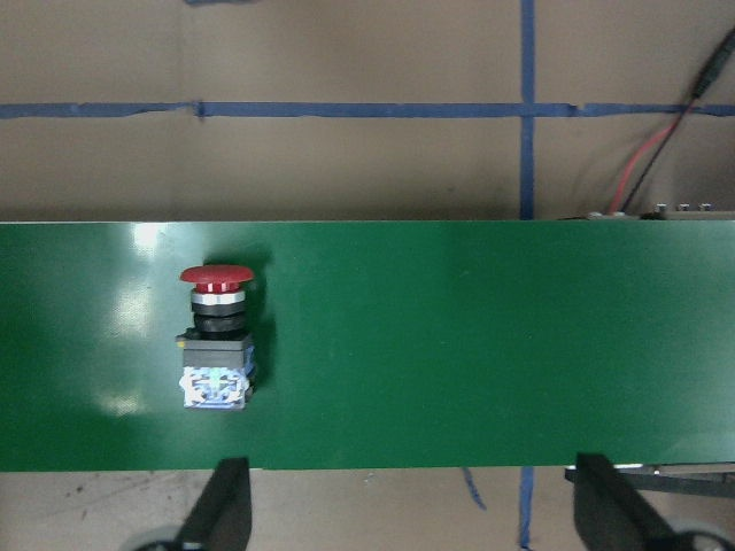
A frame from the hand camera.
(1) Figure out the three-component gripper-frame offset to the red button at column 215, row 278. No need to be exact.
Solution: Left 96 millimetres, up 41 millimetres and forward 135 millimetres.
